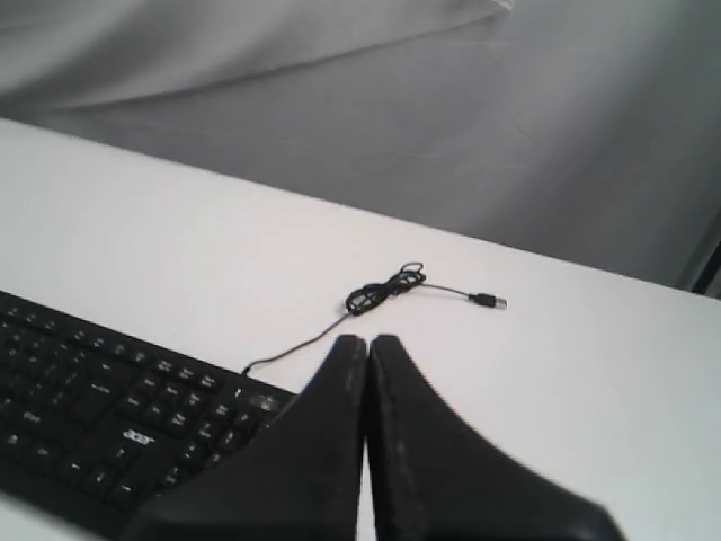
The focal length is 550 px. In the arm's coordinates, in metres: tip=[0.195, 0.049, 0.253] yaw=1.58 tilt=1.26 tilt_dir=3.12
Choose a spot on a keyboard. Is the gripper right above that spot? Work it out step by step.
Keyboard: at (114, 417)
Going straight down, the gripper lands: below the picture
Error right in the picture ≈ -0.141 m
Error up in the picture ≈ 0.155 m
Picture right, in the arm's axes = (cos(yaw), sin(yaw)) = (cos(1.58), sin(1.58)) = (-0.009, 1.000)
Picture up, in the arm's axes = (-sin(yaw), cos(yaw)) = (-1.000, -0.009)
Move = error right · picture right + error up · picture up = -0.141 · (-0.009, 1.000) + 0.155 · (-1.000, -0.009) = (-0.154, -0.142) m
Target = tip + move = (0.195, 0.049) + (-0.154, -0.142) = (0.041, -0.093) m
Distance to move = √((-0.154)² + (-0.142)²) = 0.209 m
Lined up (within 0.02 m)? 0.209 ≥ 0.02, so no
